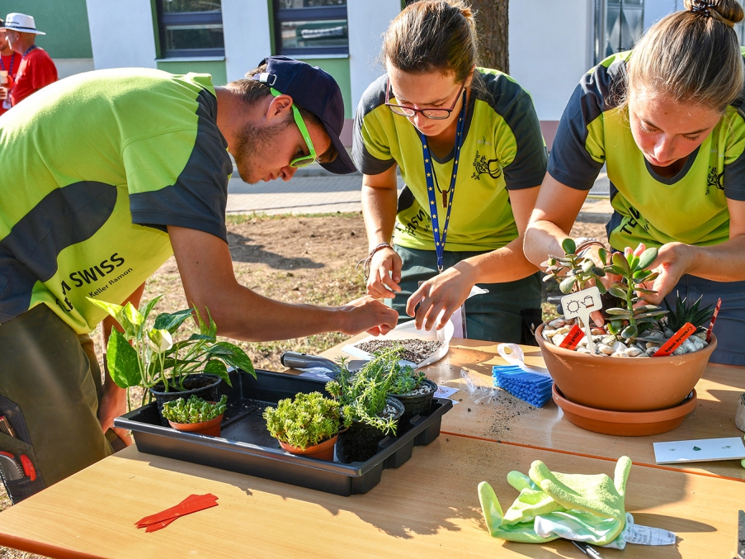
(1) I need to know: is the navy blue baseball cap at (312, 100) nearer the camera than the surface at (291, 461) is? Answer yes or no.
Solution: no
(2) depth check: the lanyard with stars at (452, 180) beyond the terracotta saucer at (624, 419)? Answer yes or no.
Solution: yes
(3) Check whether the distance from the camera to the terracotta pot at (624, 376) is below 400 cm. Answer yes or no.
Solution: yes
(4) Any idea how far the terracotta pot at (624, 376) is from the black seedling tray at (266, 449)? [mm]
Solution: 586 mm
